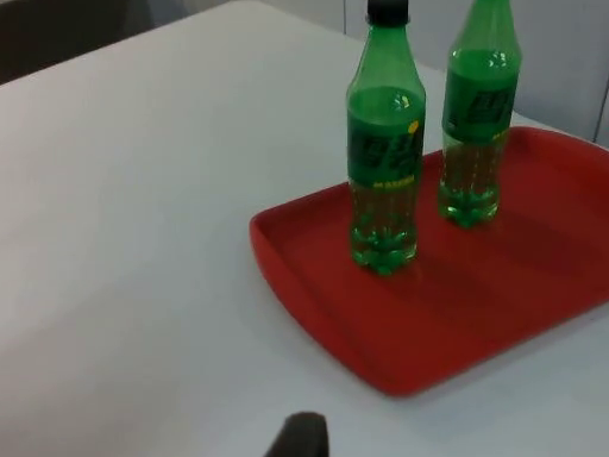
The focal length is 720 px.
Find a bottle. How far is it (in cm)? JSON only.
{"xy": [387, 92], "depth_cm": 54.5}
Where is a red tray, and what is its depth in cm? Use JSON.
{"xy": [584, 230], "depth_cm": 69.8}
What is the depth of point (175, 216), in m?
0.717
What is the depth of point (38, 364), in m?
0.572
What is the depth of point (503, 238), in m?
0.688
